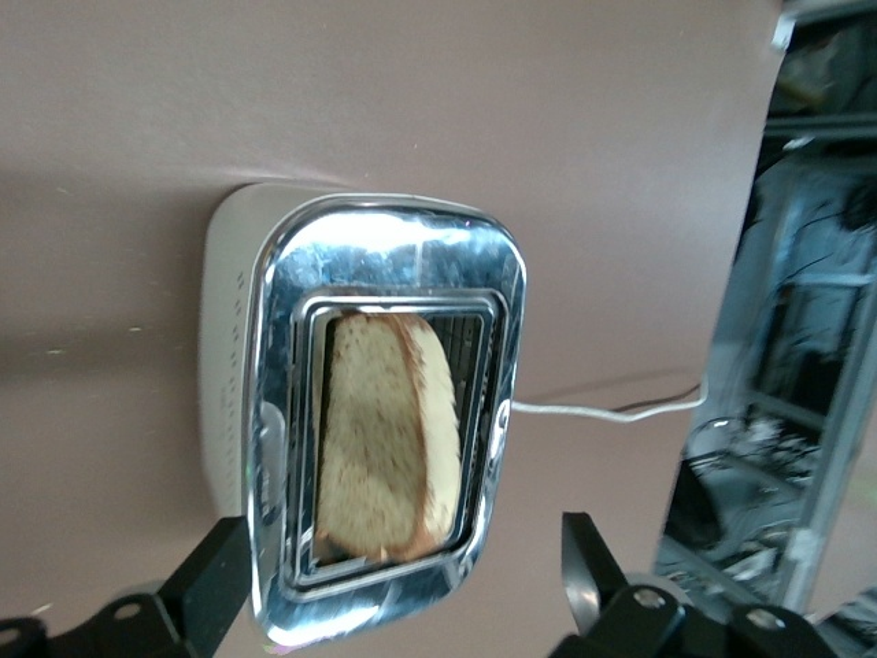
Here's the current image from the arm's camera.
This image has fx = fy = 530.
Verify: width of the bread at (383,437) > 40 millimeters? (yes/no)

Yes.

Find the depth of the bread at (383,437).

~246 millimeters.

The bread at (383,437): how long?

~119 millimeters.

